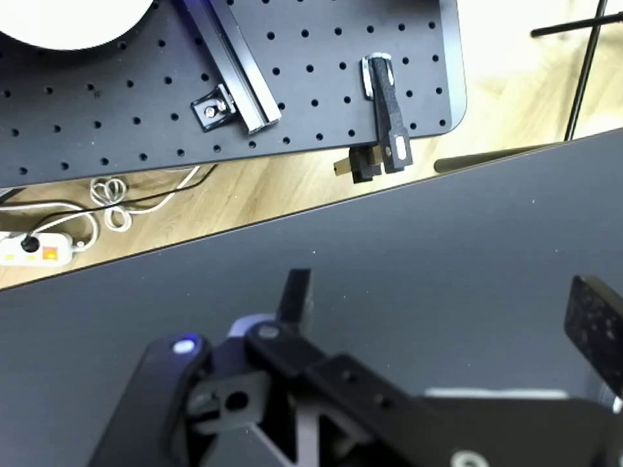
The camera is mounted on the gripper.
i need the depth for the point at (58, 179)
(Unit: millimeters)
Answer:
The camera is 454 millimeters from the point at (58, 179).
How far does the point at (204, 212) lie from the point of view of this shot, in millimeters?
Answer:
It's about 1357 millimeters away.
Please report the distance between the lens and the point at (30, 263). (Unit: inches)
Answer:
Its depth is about 46.5 inches.
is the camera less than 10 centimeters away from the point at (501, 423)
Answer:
Yes
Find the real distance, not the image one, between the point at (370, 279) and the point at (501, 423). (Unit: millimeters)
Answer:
My estimate is 422 millimeters.
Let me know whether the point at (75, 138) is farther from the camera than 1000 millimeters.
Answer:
No
